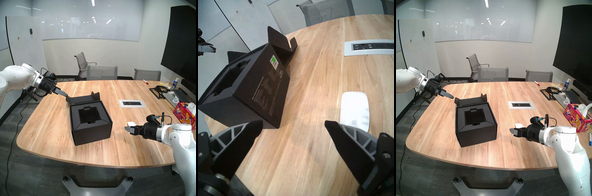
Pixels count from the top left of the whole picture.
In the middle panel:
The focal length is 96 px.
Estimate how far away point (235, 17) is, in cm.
145.8
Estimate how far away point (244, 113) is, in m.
0.20
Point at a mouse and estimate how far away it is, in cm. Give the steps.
Position in the image: (354, 109)
Edges: (340, 110), (369, 112)
Span in the image = sqrt((369 - 340)^2 + (112 - 110)^2) = 29 px
Actual span: about 5.8 cm
Depth = focal length * actual span / span in the image = 96 * 5.8 / 29 = 19.2 cm
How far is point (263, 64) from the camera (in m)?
0.24
